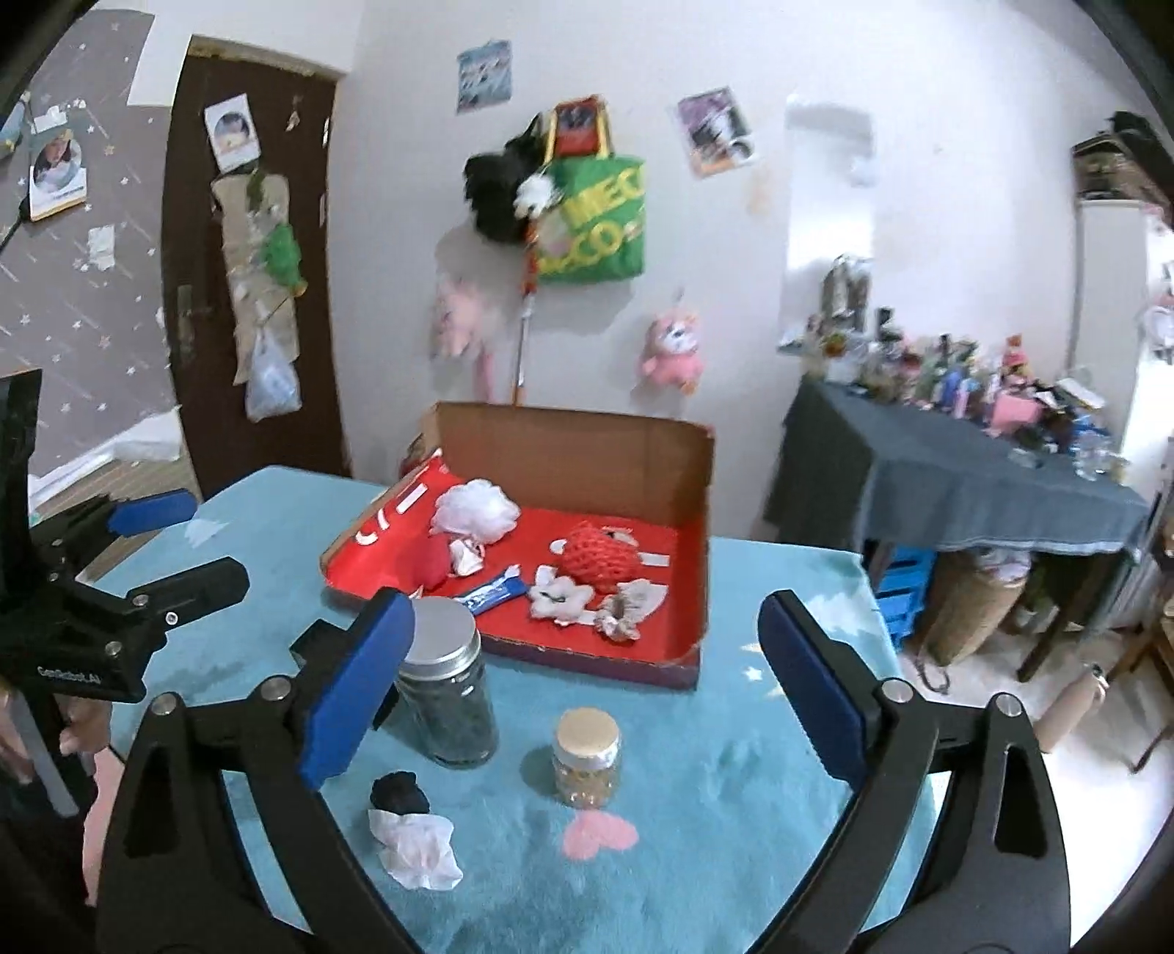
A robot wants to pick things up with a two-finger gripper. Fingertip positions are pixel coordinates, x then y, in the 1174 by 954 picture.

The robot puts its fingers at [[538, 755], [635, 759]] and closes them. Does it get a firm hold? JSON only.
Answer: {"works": true}

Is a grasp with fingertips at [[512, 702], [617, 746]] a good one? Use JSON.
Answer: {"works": false, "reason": "blocked"}

